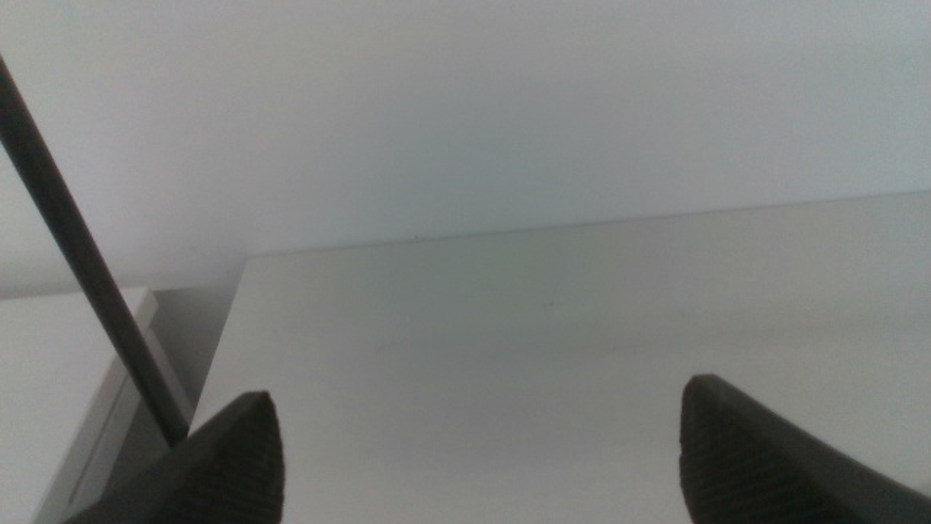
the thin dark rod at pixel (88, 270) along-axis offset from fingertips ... 29.4 centimetres.
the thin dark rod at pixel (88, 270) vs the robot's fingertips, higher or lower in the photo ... Higher.
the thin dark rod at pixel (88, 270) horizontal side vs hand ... Left.
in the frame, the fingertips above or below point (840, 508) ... Above.
